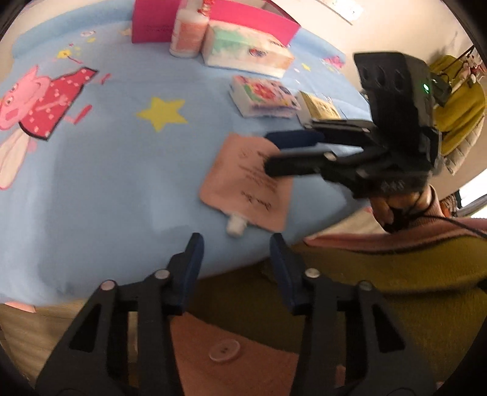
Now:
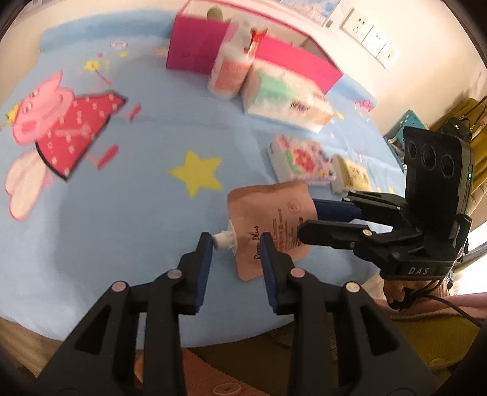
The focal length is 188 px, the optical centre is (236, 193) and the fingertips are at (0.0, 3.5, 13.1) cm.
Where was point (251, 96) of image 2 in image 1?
[209, 48]
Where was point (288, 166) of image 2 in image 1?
[247, 96]
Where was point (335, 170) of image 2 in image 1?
[299, 102]
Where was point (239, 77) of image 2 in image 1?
[197, 36]
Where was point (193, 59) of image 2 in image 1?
[155, 31]
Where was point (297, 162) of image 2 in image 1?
[256, 93]
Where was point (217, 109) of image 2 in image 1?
[180, 66]
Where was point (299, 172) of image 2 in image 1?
[258, 99]
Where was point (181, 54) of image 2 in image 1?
[144, 29]
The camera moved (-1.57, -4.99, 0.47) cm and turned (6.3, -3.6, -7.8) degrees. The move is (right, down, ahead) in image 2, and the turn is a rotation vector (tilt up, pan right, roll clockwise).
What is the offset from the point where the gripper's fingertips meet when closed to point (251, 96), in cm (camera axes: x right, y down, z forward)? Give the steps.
Match in image 1: (209, 48)
Lens distortion: too large to triangulate
Depth ≈ 20.2 cm
Right of the camera ≈ 1.8 cm
Down from the camera ≈ -11.6 cm
Offset = (right, down, depth) − fingertips = (1.8, -11.6, 20.2) − (0.0, 3.5, 13.1) = (1.8, -15.1, 7.1) cm
Would closing now pinch that exact spot? no
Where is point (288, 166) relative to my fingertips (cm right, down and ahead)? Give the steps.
Match in image 1: (247, 96)
Lens distortion: too large to triangulate
Depth ≈ 17.5 cm
Right of the camera = (x − centre x) × depth / focal length = (288 − 236) × 17.5 / 188 = 4.8 cm
Down from the camera = (y − centre y) × depth / focal length = (166 − 193) × 17.5 / 188 = -2.5 cm
Offset = (right, down, depth) − fingertips = (4.8, -2.5, 17.5) − (0.0, 3.5, 13.1) = (4.8, -6.0, 4.4) cm
Would closing now pinch that exact spot? no
